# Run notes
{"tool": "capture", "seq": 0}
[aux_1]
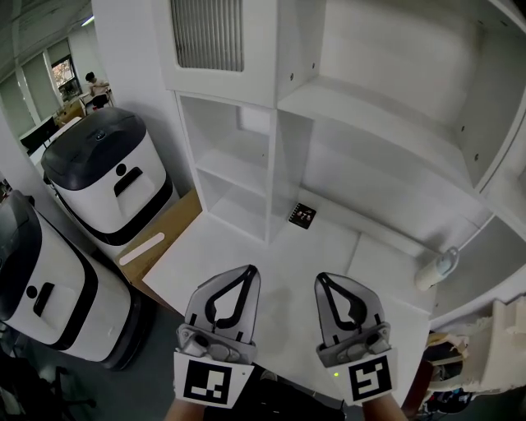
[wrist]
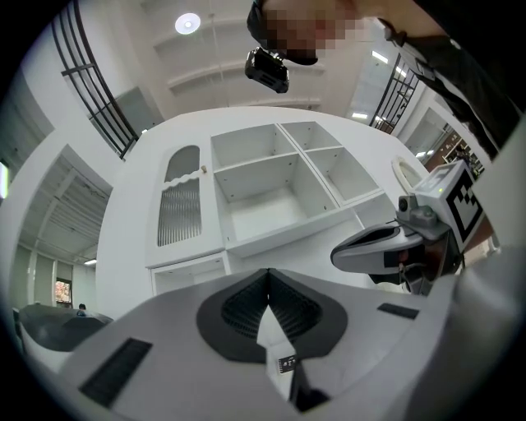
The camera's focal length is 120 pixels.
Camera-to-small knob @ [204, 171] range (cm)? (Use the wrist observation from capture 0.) Somewhere near 46 cm.
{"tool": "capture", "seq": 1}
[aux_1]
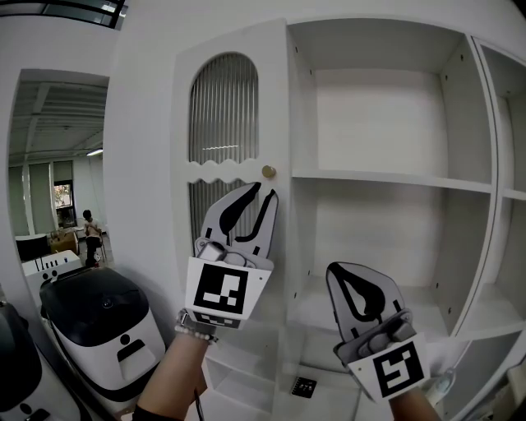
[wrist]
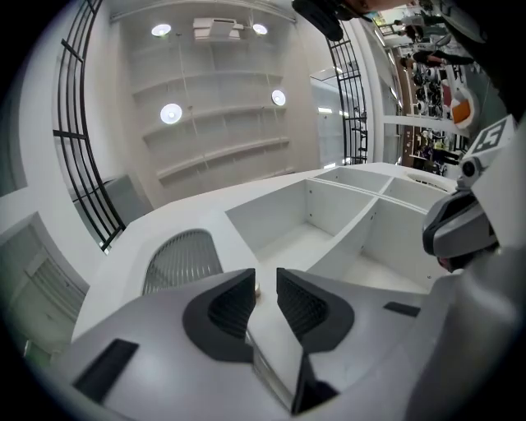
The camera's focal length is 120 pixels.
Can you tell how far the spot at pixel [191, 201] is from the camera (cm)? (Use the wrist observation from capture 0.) Somewhere near 41 cm.
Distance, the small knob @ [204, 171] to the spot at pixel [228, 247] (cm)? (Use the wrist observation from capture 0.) Just about 32 cm.
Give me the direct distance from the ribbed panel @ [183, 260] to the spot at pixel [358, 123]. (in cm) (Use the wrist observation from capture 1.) Roughly 532 cm.
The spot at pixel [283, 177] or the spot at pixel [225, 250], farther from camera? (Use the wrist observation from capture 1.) It would be the spot at pixel [283, 177].
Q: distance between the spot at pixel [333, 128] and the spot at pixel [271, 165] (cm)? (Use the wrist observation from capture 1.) 328 cm or so.
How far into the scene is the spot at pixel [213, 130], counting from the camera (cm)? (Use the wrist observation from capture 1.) That's 322 cm.
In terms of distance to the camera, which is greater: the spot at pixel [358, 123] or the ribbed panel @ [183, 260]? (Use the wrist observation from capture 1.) The spot at pixel [358, 123] is deeper.
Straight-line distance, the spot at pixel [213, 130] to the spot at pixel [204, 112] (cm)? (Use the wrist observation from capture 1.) approx 60 cm
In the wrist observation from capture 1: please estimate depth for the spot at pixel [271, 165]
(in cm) It's 462 cm away.
